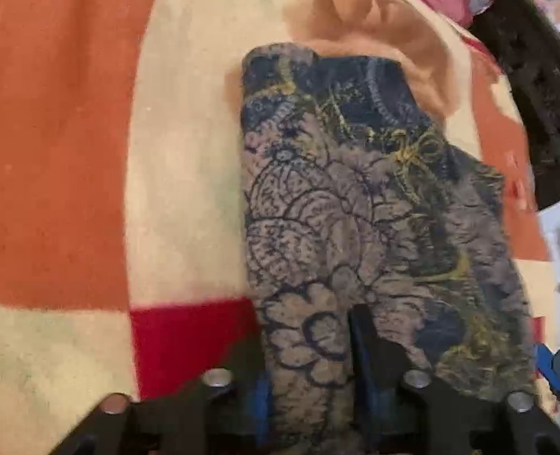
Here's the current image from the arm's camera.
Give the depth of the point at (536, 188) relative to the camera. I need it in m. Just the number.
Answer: 0.850
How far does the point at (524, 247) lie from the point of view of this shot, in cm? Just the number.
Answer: 36.9
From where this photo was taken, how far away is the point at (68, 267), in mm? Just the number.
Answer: 91
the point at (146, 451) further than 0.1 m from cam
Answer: no
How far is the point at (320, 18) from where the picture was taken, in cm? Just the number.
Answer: 17.6
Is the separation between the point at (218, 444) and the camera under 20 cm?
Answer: yes
